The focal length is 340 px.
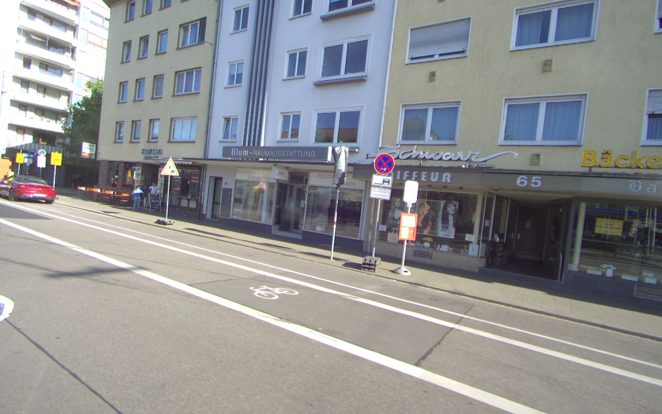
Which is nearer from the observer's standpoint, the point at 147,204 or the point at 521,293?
the point at 521,293

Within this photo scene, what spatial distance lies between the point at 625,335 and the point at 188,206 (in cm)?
1912

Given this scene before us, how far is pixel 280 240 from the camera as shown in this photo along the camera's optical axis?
14.3 m

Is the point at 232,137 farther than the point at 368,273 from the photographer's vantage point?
Yes

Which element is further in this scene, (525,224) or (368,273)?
(525,224)

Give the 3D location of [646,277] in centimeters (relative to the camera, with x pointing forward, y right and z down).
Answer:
(914, 843, 159)

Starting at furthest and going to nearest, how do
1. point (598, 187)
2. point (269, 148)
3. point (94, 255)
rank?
point (269, 148) > point (598, 187) > point (94, 255)

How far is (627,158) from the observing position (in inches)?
324

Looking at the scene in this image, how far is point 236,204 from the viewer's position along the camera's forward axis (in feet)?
57.7

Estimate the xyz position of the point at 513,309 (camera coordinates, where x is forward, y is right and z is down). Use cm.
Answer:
(735, 391, 193)

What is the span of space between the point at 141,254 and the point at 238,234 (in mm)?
6614

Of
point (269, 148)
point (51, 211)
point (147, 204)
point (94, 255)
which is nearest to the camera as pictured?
point (94, 255)

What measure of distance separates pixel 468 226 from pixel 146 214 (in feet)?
55.3

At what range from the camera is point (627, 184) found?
26.9 ft

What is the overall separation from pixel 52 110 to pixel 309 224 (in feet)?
153

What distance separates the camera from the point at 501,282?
33.4 ft

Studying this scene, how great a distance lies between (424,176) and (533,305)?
15.3 ft

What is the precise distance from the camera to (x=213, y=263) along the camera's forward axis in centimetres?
825

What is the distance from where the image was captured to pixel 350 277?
868 cm

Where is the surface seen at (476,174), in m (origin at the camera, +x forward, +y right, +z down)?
(9.95, 4.21, -1.19)

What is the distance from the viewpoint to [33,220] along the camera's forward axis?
38.2 feet

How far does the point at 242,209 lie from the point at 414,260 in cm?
966

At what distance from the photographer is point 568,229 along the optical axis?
10072 millimetres
